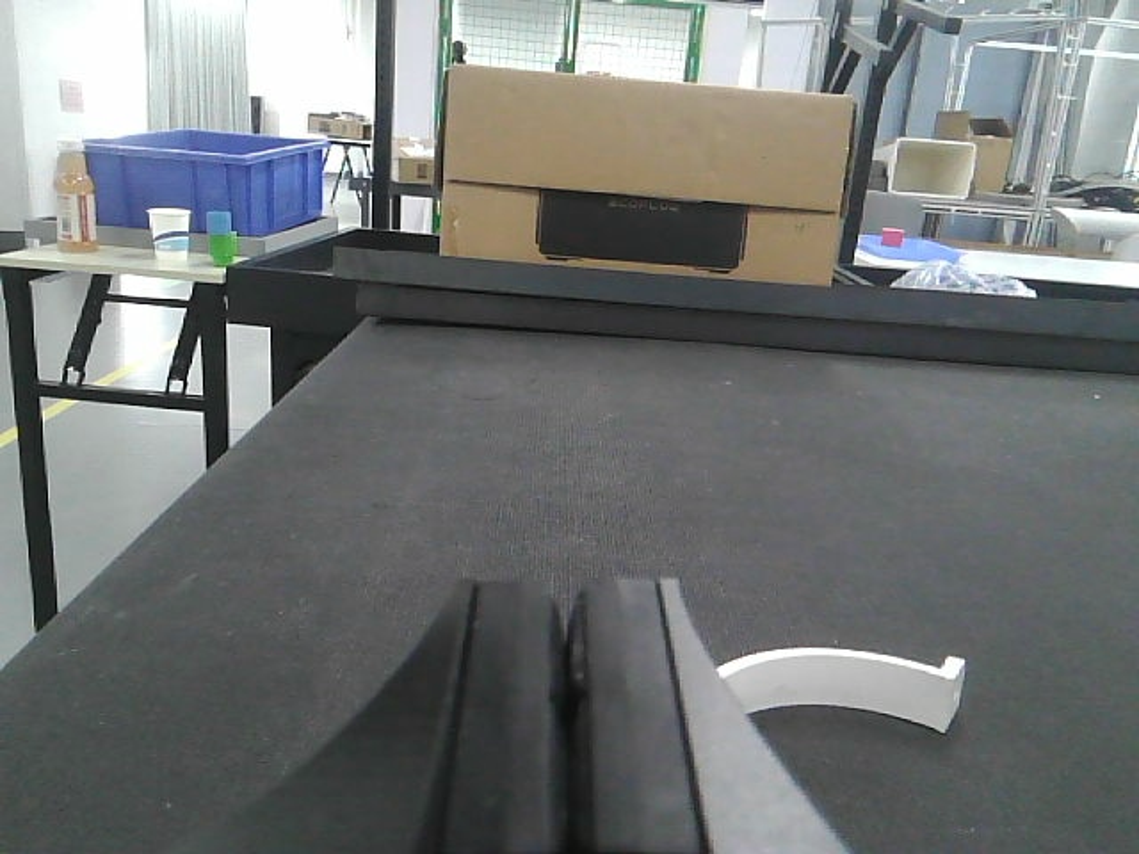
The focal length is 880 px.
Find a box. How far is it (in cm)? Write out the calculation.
Pixel: (614, 173)
Opposite edges: (441, 159), (842, 192)
Size in the image = √((842 − 441)² + (192 − 159)²) = 402 px
Physical size ≈ 48.4 cm
Depth = focal length × physical size / size in the image = 880 × 48.4 / 402 = 106.0 cm
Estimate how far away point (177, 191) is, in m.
1.65
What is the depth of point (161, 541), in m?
0.48
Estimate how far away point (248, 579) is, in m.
0.46
